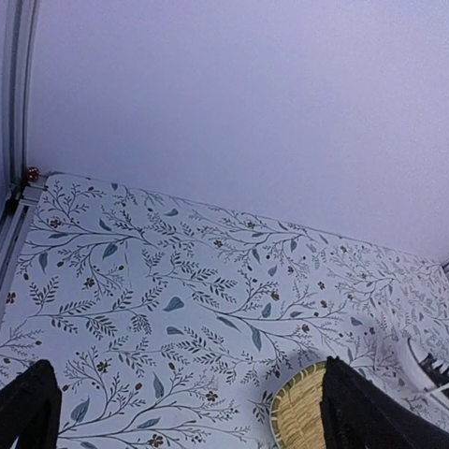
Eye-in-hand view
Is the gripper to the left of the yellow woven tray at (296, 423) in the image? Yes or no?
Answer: yes
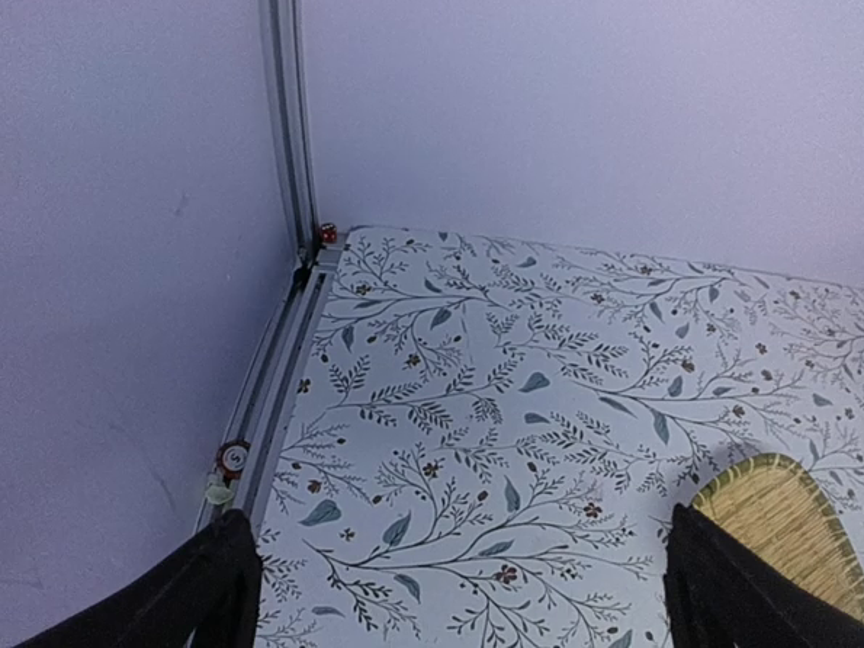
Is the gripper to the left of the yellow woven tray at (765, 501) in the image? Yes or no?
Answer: yes
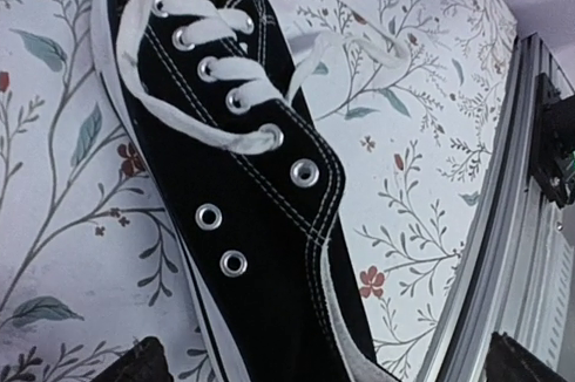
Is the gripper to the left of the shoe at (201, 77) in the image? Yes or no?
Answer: no
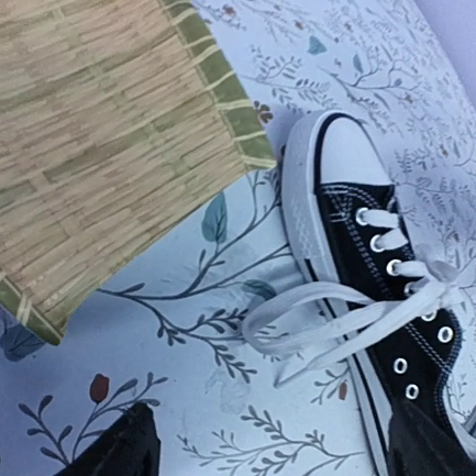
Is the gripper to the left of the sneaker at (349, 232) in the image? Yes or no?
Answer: yes
